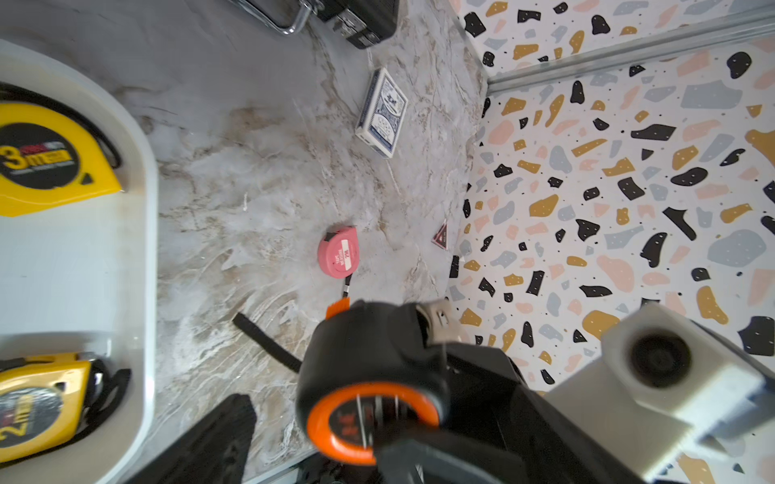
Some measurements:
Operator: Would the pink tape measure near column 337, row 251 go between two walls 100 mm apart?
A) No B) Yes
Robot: B
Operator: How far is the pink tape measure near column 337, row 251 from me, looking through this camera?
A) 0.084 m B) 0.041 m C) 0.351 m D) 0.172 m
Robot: C
